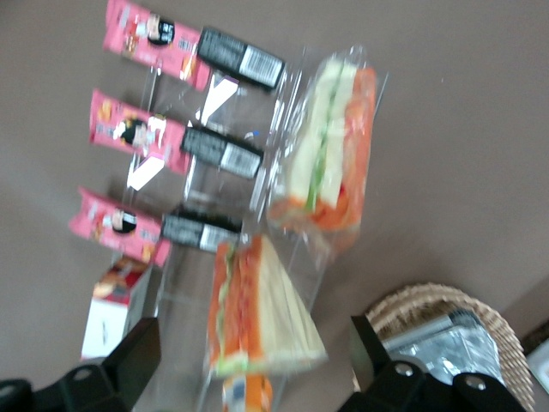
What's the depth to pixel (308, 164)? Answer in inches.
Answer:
7.7
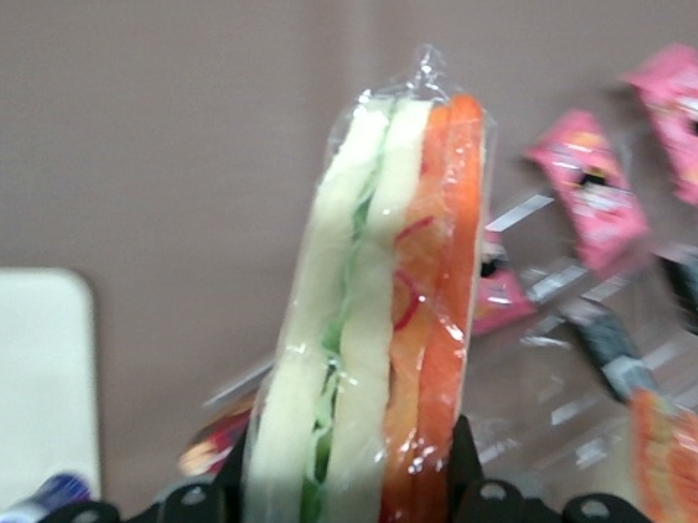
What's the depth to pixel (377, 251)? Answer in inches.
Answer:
5.8
